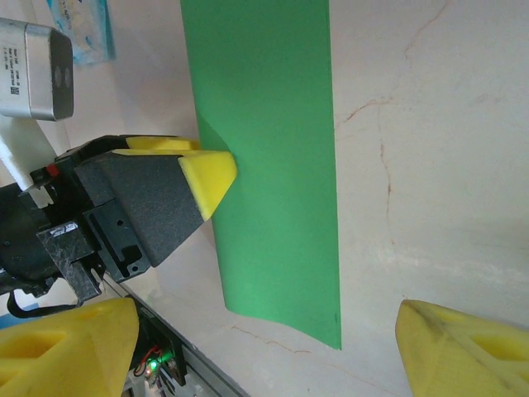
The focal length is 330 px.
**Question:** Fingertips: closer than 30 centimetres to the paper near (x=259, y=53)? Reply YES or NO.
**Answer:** YES.

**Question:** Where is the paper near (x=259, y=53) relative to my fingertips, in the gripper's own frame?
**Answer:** Left by 0.4 centimetres, up by 6.4 centimetres, forward by 11.7 centimetres.

